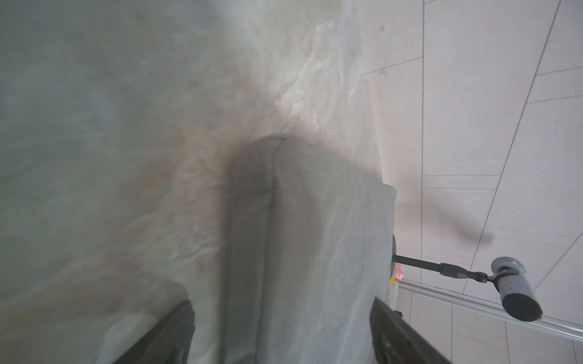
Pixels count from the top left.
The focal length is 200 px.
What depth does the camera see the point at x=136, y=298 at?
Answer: 7.7 centimeters
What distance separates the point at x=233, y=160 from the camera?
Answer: 11.0 centimeters
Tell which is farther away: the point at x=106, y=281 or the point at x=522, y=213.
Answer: the point at x=522, y=213
